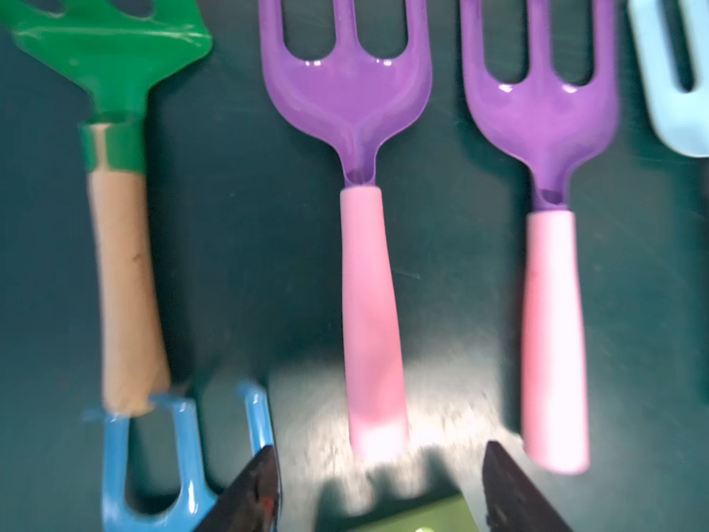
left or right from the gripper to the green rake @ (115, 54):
Left
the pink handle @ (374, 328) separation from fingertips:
4.2 centimeters
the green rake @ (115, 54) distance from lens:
12.9 centimeters
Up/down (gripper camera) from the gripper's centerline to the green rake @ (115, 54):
Up
